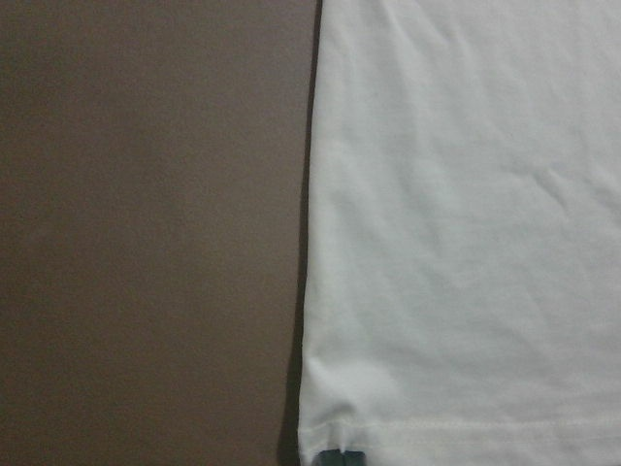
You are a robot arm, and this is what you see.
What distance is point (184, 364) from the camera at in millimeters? 145 mm
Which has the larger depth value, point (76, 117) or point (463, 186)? point (463, 186)
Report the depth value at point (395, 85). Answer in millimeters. 173 mm
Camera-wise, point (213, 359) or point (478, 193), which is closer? point (213, 359)
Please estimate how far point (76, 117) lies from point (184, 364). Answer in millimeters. 86 mm
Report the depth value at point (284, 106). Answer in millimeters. 162 mm
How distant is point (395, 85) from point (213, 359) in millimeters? 120 mm
